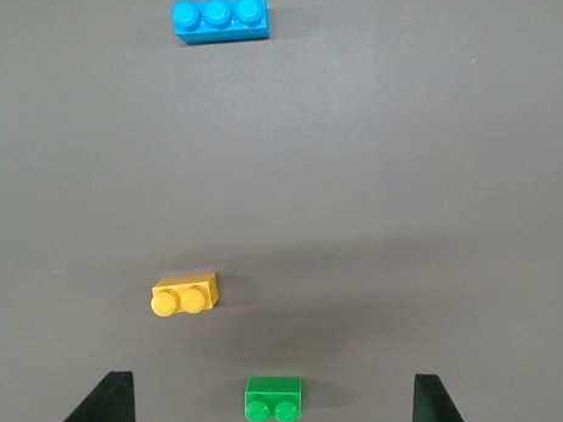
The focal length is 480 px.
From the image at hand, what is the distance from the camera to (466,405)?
22.08 inches

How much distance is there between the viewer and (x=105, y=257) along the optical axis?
0.56 m

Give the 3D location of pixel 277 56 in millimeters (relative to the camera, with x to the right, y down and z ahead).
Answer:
(-4, -169, 520)

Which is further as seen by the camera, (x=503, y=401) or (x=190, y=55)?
(x=503, y=401)

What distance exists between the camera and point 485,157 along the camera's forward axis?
1.711 ft

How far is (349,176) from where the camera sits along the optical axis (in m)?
0.53

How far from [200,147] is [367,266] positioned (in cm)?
23.3

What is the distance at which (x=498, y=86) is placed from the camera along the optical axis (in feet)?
1.68

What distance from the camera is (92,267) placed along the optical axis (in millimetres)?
560

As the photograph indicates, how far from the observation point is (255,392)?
1.756 ft

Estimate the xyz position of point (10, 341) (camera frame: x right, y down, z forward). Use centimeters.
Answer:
(-32.0, 15.5, 57.6)

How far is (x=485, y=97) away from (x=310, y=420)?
0.43 m

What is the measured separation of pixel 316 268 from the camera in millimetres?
547

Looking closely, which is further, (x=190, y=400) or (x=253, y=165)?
(x=190, y=400)

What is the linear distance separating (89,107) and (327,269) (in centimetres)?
32.3

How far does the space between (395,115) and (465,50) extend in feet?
0.34

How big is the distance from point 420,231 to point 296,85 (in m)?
0.22

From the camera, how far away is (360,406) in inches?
22.33

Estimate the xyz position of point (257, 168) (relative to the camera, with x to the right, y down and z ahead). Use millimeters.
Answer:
(-26, -48, 536)

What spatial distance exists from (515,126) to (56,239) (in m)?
0.54
